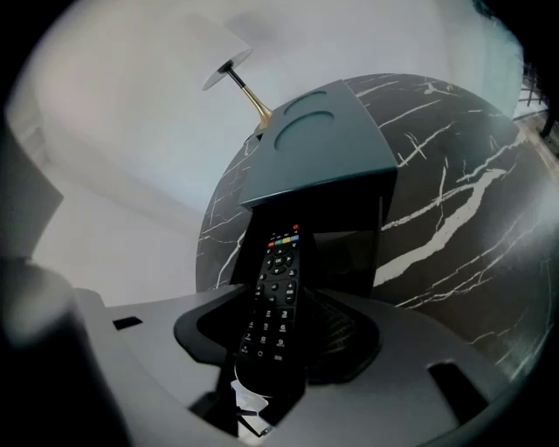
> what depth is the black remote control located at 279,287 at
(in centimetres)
9.8 cm
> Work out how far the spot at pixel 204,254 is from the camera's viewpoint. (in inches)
11.1 in
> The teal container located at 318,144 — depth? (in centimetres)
11.3 cm
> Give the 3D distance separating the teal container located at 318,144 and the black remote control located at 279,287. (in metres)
0.132 m
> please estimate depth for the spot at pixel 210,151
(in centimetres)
51.6 cm
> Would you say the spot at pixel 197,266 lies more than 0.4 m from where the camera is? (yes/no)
No
